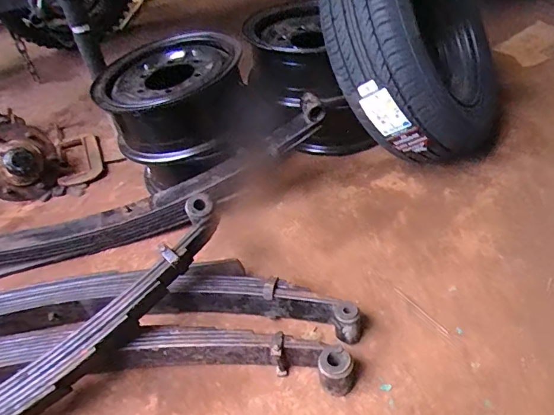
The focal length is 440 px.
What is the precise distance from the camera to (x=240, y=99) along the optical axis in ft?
4.39

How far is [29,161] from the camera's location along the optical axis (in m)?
1.29

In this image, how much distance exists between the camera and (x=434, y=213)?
115.8 centimetres

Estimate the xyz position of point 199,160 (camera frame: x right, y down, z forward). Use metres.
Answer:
(-0.216, -0.130, 1.229)

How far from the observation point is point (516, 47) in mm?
1841

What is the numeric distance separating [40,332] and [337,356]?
0.63 metres

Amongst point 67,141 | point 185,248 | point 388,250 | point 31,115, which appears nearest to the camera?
point 185,248

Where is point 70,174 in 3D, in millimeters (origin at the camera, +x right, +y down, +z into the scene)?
(-652, -104, 1405)

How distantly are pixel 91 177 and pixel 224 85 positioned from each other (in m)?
0.59

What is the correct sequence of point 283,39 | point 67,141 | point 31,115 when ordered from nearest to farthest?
point 283,39
point 67,141
point 31,115

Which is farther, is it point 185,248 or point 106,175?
point 106,175

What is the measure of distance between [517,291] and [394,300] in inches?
10.43

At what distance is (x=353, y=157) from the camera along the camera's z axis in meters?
1.33

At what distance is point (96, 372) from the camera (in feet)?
2.83

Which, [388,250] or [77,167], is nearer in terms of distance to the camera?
[388,250]

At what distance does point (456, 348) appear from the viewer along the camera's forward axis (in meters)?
0.89

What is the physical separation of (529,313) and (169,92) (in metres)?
0.94

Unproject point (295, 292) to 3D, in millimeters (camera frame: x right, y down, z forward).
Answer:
(39, 176, 921)

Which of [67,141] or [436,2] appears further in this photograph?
[67,141]

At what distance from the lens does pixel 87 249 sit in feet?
3.83

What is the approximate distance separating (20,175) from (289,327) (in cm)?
94.7

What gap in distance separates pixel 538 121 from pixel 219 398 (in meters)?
1.28

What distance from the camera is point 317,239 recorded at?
44.37 inches
